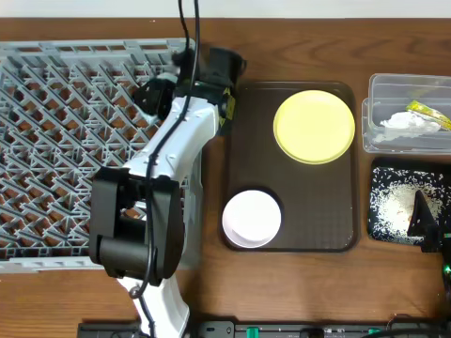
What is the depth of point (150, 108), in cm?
73.9
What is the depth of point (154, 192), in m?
0.470
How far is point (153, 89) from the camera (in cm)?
74.8
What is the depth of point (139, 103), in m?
0.773
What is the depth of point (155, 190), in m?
0.471
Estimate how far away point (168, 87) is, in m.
0.749
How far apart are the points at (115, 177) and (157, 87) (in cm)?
31.5
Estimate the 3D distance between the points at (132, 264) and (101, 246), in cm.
4.2
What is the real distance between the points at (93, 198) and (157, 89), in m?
0.326
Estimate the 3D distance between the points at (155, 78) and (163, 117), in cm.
7.0
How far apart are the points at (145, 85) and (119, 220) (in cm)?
34.0
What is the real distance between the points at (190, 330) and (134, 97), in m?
0.426
